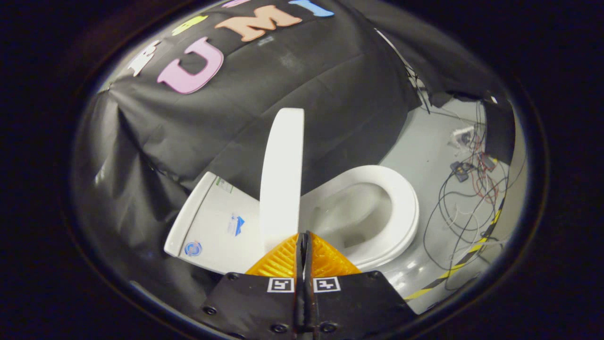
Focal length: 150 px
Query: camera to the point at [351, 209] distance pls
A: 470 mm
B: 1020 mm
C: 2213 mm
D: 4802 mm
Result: A
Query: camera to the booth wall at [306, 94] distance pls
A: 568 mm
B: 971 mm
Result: A
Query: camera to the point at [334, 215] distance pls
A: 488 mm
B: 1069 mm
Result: A
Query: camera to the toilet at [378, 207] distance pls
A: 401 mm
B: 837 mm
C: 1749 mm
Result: A
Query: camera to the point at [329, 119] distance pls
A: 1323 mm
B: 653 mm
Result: B
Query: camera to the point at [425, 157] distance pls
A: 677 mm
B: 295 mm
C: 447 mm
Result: A
